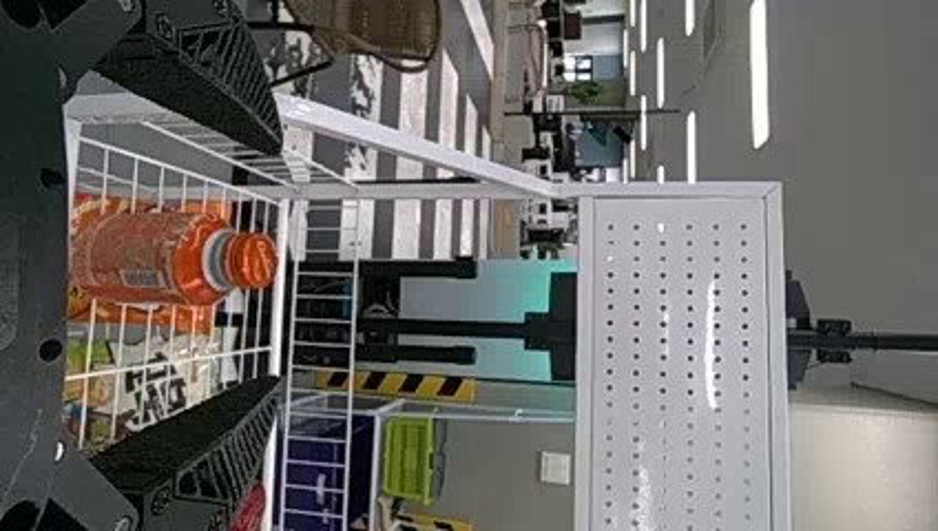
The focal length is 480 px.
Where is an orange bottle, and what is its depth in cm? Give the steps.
Pixel: (153, 257)
Edge pixels: (174, 213), (174, 302)
Size in pixels = 302 - 213 = 89 px
Real size ≈ 6.1 cm
Depth = focal length · real size / size in pixels = 480 · 6.1 / 89 = 32.9 cm
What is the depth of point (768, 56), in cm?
363.0
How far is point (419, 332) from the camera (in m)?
1.460
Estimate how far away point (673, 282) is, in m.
0.500
